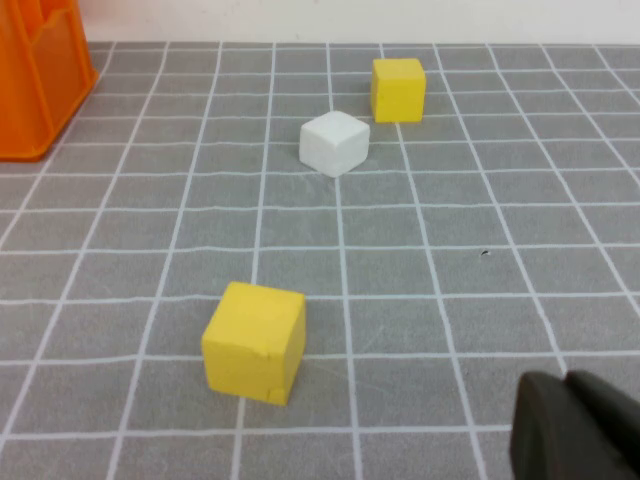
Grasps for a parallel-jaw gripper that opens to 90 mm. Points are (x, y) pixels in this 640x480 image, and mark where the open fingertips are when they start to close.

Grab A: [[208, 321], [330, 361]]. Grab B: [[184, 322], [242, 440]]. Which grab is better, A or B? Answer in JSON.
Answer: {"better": "A", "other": "slips"}

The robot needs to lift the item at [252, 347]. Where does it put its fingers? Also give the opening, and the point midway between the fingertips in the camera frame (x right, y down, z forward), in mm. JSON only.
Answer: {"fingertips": [[198, 345], [322, 369]], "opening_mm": 57, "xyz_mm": [-26, 46, 267]}

